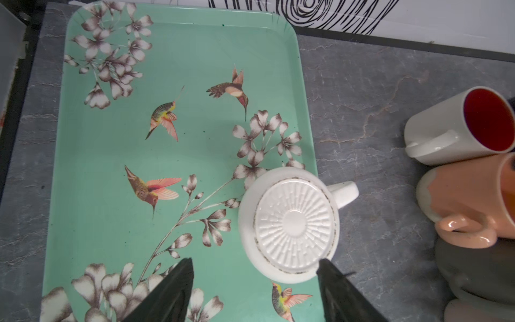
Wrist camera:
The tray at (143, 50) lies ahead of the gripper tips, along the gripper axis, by 24 centimeters.
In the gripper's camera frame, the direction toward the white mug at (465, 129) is up.
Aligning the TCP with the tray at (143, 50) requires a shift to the left.
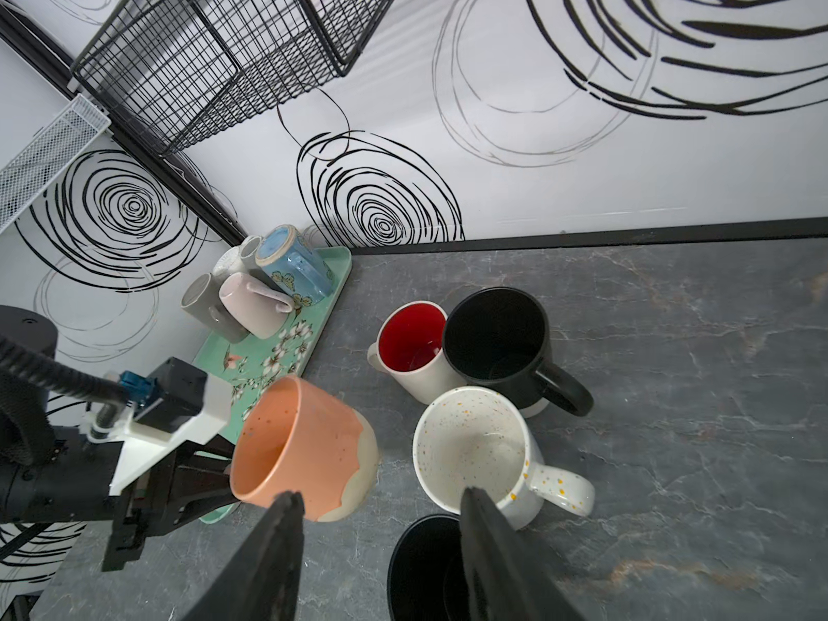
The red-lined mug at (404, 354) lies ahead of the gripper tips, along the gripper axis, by 28 centimeters.
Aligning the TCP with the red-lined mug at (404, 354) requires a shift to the right.
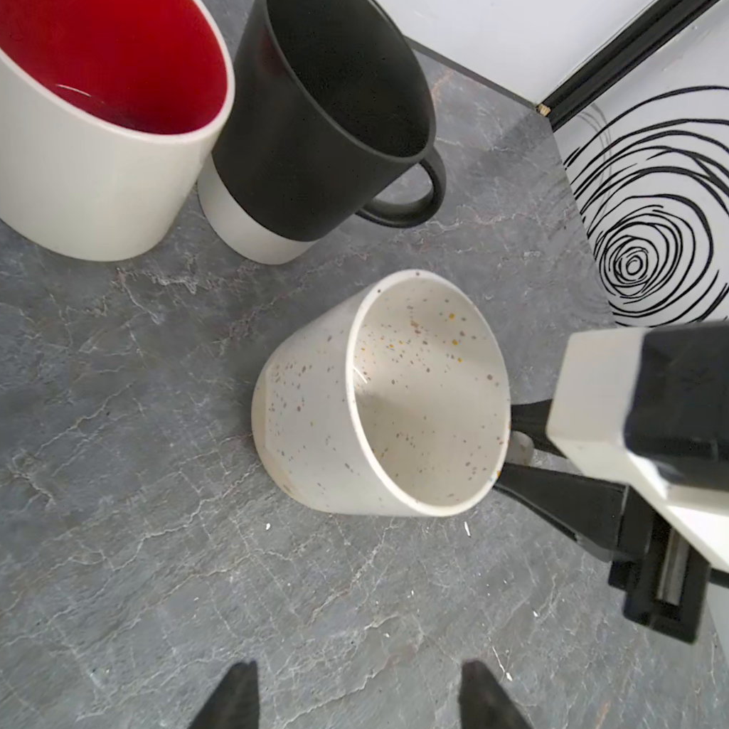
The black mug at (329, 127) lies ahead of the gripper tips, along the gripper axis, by 15 centimeters.
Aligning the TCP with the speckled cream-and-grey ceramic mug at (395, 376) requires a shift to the right.
